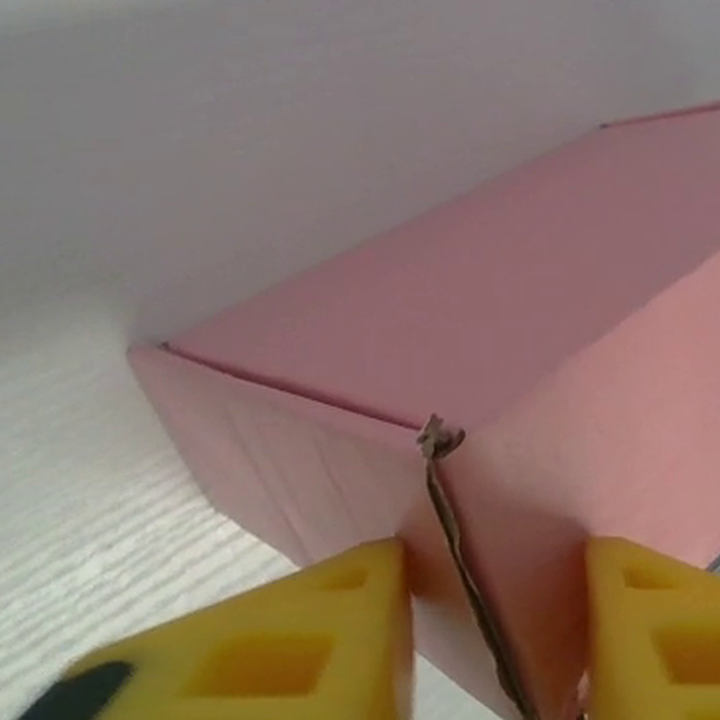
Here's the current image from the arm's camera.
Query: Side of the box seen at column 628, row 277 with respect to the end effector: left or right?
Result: right
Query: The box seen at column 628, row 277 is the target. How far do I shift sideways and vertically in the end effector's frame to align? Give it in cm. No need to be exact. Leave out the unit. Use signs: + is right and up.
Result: [2, 3]
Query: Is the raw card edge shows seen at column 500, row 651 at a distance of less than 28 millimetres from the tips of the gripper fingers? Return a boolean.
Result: True
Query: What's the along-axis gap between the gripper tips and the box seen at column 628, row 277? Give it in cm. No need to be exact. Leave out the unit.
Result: 3
